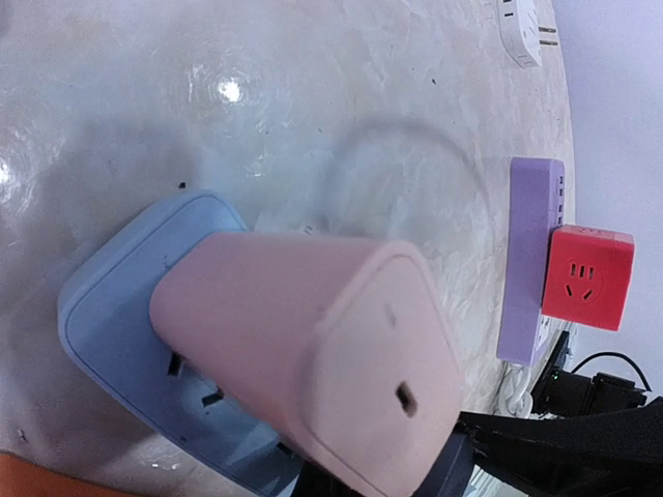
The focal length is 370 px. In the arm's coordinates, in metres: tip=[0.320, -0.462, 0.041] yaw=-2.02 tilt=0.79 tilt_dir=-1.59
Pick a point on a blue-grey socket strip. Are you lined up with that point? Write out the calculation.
Blue-grey socket strip: pixel (104, 321)
Spot straight below the gripper: (271, 388)
Error right in the image ≈ -0.051 m
Error up in the image ≈ 0.044 m
Image right, in the arm's axes = (cos(yaw), sin(yaw)) = (cos(-2.02), sin(-2.02)) = (-0.434, -0.901)
Image up, in the arm's axes = (-sin(yaw), cos(yaw)) = (0.901, -0.434)
Move = error right * image right + error up * image up = -0.051 * (-0.434, -0.901) + 0.044 * (0.901, -0.434) = (0.062, 0.027) m
Target = tip + move = (0.320, -0.462) + (0.062, 0.027) = (0.382, -0.435) m
Distance to move = sqrt(0.062^2 + 0.027^2) = 0.068 m
Lined up (within 0.02 m)? 0.068 >= 0.02, so no
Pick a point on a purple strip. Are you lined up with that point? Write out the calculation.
Purple strip: pixel (530, 238)
Spot straight below the gripper: (271, 388)
Error right in the image ≈ 0.198 m
Error up in the image ≈ 0.033 m
Image right, in the arm's axes = (cos(yaw), sin(yaw)) = (cos(-2.02), sin(-2.02)) = (-0.434, -0.901)
Image up, in the arm's axes = (-sin(yaw), cos(yaw)) = (0.901, -0.434)
Move = error right * image right + error up * image up = 0.198 * (-0.434, -0.901) + 0.033 * (0.901, -0.434) = (-0.056, -0.193) m
Target = tip + move = (0.320, -0.462) + (-0.056, -0.193) = (0.264, -0.655) m
Distance to move = sqrt((-0.056)^2 + (-0.193)^2) = 0.201 m
Lined up (within 0.02 m)? 0.201 >= 0.02, so no
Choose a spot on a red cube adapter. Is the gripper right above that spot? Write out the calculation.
Red cube adapter: pixel (586, 275)
Spot straight below the gripper: (271, 388)
Error right in the image ≈ 0.193 m
Error up in the image ≈ 0.013 m
Image right, in the arm's axes = (cos(yaw), sin(yaw)) = (cos(-2.02), sin(-2.02)) = (-0.434, -0.901)
Image up, in the arm's axes = (-sin(yaw), cos(yaw)) = (0.901, -0.434)
Move = error right * image right + error up * image up = 0.193 * (-0.434, -0.901) + 0.013 * (0.901, -0.434) = (-0.072, -0.180) m
Target = tip + move = (0.320, -0.462) + (-0.072, -0.180) = (0.248, -0.642) m
Distance to move = sqrt((-0.072)^2 + (-0.180)^2) = 0.194 m
Lined up (within 0.02 m)? 0.194 >= 0.02, so no
